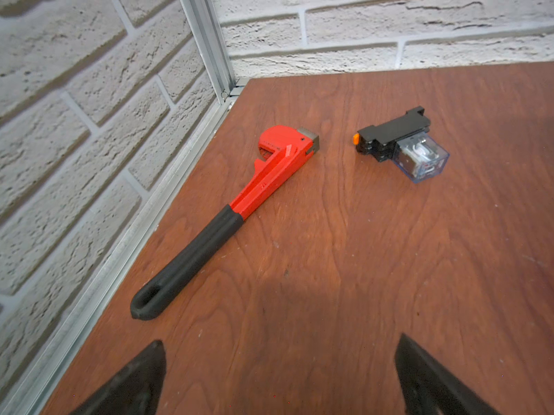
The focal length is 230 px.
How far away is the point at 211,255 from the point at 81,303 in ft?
0.52

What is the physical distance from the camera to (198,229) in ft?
0.77

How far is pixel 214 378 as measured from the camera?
154mm

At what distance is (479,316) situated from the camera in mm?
142

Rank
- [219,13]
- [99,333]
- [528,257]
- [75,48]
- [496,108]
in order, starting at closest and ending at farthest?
[528,257]
[99,333]
[75,48]
[496,108]
[219,13]

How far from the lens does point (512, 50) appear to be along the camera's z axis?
12.28 inches

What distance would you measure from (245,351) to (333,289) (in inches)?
2.91

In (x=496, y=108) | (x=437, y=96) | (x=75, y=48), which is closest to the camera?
(x=75, y=48)

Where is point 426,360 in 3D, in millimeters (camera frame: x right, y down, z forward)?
(49, 47, 74)

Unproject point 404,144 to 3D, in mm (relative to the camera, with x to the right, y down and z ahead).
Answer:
(118, -54, 216)

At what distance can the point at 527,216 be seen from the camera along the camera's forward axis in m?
0.17

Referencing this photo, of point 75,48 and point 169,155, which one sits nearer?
point 75,48

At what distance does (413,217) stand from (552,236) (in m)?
0.09

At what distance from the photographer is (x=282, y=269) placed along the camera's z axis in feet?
0.62

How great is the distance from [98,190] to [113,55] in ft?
0.45

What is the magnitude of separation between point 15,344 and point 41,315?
2.5 cm

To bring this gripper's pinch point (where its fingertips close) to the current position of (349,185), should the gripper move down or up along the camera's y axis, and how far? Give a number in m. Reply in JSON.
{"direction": "up", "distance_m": 0.073}

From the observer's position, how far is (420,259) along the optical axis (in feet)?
0.56

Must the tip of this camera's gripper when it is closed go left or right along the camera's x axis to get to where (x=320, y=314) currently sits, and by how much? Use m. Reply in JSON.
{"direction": "right", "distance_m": 0.030}

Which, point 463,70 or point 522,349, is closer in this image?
point 522,349

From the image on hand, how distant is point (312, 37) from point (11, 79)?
0.36m

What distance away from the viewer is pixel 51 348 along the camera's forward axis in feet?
0.73

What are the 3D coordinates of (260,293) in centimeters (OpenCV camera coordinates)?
(-1.3, 6.4, 18.2)

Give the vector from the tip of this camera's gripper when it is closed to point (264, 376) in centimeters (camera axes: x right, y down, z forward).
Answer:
(-0.9, 4.9, 5.5)

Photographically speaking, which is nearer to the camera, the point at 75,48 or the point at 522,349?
the point at 522,349

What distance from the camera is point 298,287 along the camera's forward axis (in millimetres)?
178

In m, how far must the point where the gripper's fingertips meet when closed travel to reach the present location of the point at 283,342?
0.07
